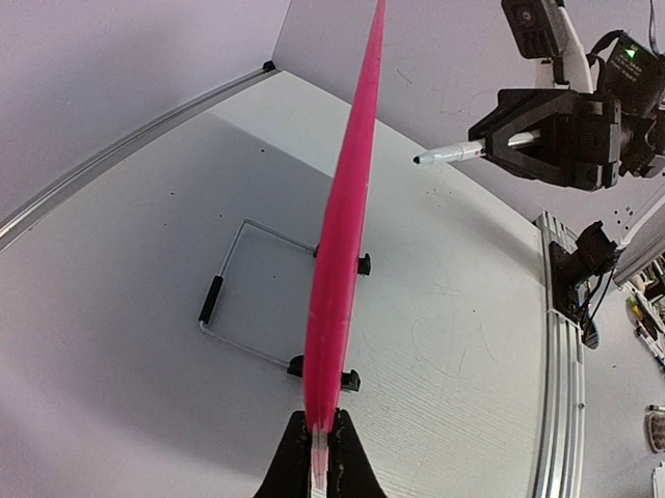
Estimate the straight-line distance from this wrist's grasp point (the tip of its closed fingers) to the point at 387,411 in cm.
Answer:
29.3

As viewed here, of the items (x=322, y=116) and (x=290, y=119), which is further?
(x=322, y=116)

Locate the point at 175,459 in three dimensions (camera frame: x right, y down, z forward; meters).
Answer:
(-0.130, 0.189, 0.251)

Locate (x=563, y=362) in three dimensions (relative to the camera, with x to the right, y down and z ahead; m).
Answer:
(0.397, 0.198, 0.470)

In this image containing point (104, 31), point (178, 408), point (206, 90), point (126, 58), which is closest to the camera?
point (178, 408)

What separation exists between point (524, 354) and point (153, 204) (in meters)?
0.568

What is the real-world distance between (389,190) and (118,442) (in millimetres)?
528

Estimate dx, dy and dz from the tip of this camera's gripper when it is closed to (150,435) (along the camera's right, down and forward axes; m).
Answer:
(-0.154, 0.118, 0.162)

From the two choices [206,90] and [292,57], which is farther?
[292,57]

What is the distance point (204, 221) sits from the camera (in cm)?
42.0

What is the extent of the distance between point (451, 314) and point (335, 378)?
434 millimetres

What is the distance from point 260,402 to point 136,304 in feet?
0.524

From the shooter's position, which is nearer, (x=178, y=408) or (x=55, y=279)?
(x=178, y=408)

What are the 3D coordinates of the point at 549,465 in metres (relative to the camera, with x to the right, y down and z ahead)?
(0.306, 0.302, 0.346)

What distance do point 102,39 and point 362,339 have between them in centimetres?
49.0

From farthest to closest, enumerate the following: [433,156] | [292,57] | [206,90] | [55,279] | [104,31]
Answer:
1. [292,57]
2. [206,90]
3. [104,31]
4. [55,279]
5. [433,156]

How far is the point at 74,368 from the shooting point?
10.27 inches

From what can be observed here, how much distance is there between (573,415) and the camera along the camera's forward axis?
1.330ft

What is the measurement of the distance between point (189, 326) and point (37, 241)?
21.3 cm

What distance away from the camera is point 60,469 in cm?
20.2

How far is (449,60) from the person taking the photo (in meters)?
0.630

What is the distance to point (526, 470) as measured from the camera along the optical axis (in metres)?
0.341

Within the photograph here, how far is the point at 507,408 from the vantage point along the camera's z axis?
0.395m

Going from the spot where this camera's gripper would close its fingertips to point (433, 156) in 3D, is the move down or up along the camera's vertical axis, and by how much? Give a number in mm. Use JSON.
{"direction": "up", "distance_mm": 96}

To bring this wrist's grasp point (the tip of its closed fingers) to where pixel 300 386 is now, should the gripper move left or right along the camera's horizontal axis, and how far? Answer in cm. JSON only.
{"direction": "left", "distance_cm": 2.3}

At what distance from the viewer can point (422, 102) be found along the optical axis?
27.88 inches

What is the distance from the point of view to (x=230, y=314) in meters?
0.358
